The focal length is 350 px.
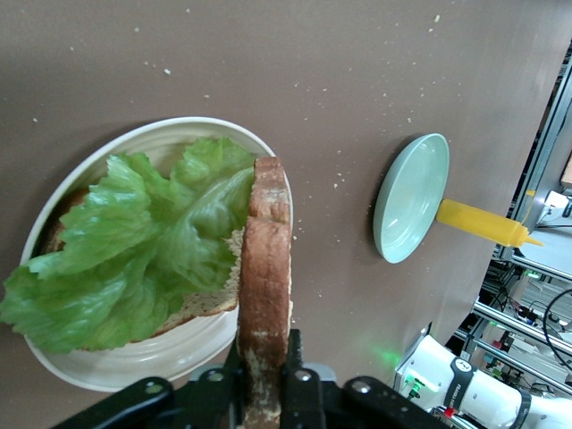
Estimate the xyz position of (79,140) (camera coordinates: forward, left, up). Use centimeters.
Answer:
(19.2, 11.7, 4.3)

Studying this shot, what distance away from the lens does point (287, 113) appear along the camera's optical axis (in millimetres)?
299

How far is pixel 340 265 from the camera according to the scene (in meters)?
0.466

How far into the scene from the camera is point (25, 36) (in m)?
0.161

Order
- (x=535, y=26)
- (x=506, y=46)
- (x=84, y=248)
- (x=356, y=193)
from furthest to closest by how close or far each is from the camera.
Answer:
1. (x=535, y=26)
2. (x=506, y=46)
3. (x=356, y=193)
4. (x=84, y=248)

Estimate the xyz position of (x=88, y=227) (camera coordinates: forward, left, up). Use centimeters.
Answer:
(16.6, 9.7, -0.4)

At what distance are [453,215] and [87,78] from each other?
0.642 meters

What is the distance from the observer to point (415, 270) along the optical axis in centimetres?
71.6

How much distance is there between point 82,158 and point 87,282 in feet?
0.233

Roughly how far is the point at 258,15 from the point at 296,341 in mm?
223

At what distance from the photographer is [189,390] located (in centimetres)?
11.5

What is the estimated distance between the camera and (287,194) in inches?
6.22

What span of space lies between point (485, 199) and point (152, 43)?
3.327 feet

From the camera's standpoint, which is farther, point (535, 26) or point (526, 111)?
point (526, 111)

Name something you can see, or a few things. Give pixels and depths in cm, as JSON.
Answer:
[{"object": "lettuce", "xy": [135, 246], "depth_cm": 19.8}, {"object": "bottom slice", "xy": [201, 299], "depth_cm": 26.9}]

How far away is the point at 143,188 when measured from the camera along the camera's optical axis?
18.7 centimetres

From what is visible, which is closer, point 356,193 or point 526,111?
point 356,193

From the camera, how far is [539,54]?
0.864 meters
